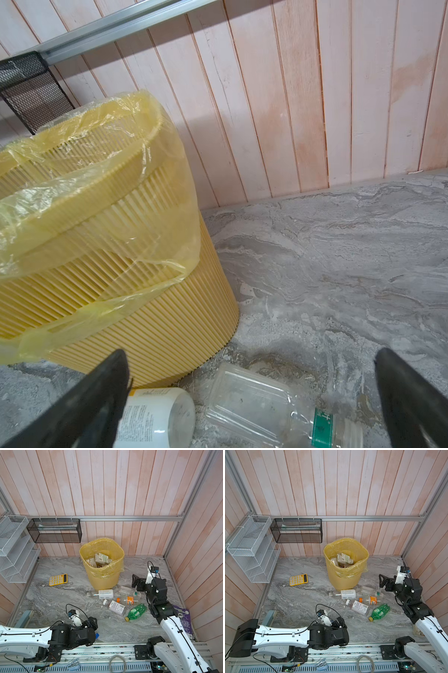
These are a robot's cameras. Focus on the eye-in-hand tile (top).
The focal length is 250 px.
**Question:** Is the bin seen at x=126, y=310 less than 8 cm from the gripper's fingertips?
**Answer:** No

